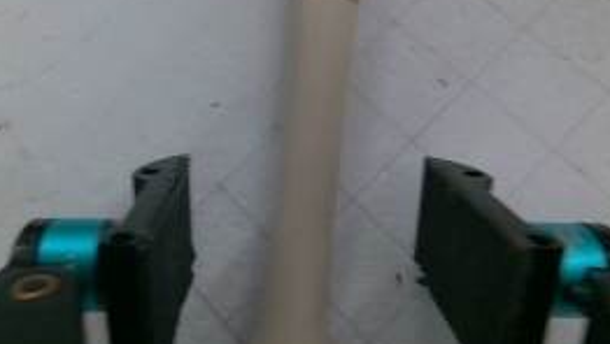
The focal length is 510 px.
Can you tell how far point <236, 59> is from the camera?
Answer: 12.7 centimeters
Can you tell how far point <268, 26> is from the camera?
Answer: 12.9 centimeters
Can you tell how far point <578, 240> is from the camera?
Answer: 7.7 centimeters
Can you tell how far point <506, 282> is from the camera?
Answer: 7.0 centimeters
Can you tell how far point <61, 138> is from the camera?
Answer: 12.3 centimeters
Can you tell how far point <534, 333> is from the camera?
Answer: 7.0 centimeters
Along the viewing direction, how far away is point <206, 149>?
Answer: 12.1 centimeters
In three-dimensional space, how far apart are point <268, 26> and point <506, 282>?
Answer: 8.7 centimeters
